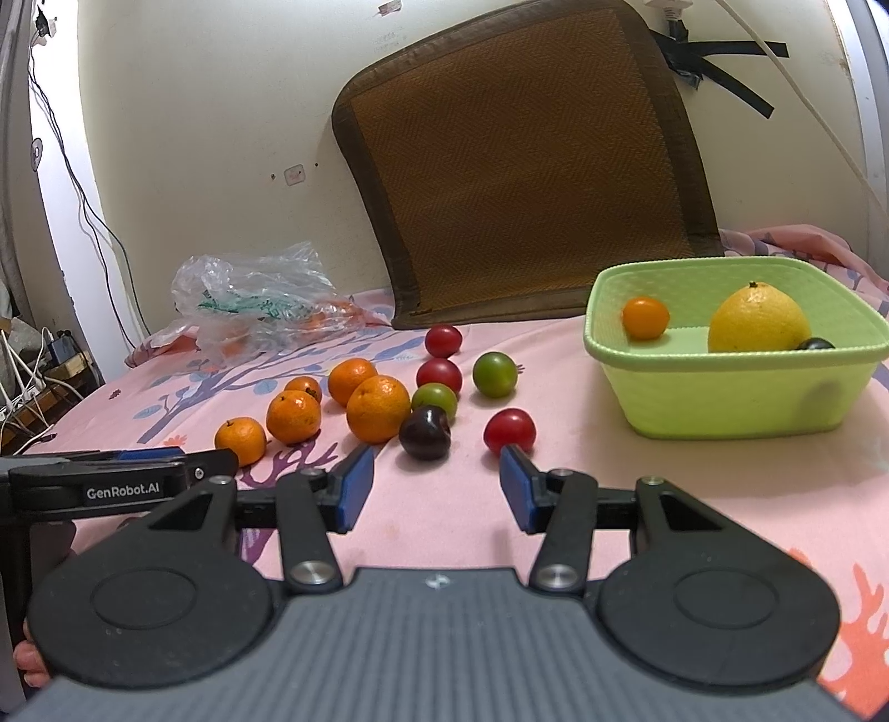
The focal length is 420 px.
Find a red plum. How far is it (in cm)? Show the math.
Location: (510, 431)
Edges: (483, 436), (535, 427)
Span in the image = sqrt((535 - 483)^2 + (436 - 427)^2) = 53 px
Actual span: about 2.7 cm
Distance = focal length * actual span / span in the image = 420 * 2.7 / 53 = 21.4 cm
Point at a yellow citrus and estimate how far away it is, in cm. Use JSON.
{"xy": [759, 325], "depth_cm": 15.7}
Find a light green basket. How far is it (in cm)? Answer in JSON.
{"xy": [717, 409], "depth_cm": 15.2}
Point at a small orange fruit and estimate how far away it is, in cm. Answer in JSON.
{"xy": [645, 317], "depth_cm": 26.6}
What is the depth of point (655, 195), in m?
0.36
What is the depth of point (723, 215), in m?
0.35
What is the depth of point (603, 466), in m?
0.18
